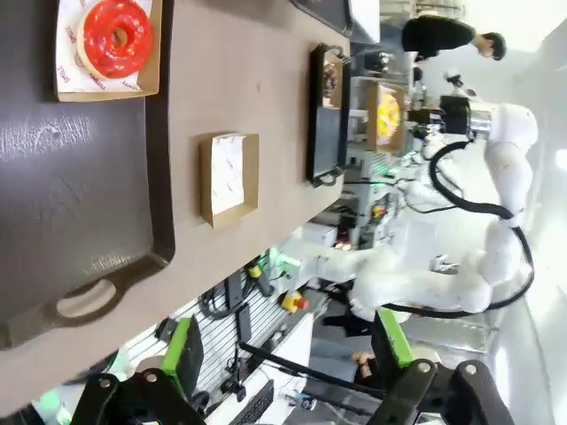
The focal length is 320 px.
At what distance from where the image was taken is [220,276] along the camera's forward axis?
1.902 feet

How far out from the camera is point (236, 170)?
1.863ft

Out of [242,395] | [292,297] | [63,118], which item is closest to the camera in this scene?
[63,118]

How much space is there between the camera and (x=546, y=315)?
7.126ft

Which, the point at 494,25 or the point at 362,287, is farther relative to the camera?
the point at 494,25

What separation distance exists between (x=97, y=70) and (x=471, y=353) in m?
4.813

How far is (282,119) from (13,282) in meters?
0.587

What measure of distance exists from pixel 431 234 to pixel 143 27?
9.017 feet

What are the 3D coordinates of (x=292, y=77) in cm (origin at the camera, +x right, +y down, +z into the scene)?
(2.1, -31.7, 68.3)

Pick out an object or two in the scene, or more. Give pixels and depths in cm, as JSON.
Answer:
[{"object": "boxed red donut", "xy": [116, 37], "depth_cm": 26.2}, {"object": "empty paper-lined box", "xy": [229, 177], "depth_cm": 55.0}]

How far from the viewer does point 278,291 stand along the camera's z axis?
3.754 feet

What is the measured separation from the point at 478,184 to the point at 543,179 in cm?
113.6

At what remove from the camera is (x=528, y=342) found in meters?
2.378

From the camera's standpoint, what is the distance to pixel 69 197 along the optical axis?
0.291 meters

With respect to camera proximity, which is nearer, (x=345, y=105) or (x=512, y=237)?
(x=512, y=237)

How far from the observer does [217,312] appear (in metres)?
0.840

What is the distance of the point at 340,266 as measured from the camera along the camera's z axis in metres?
1.050

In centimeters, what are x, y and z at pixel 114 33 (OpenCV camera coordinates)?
(-17.1, -18.7, 25.6)
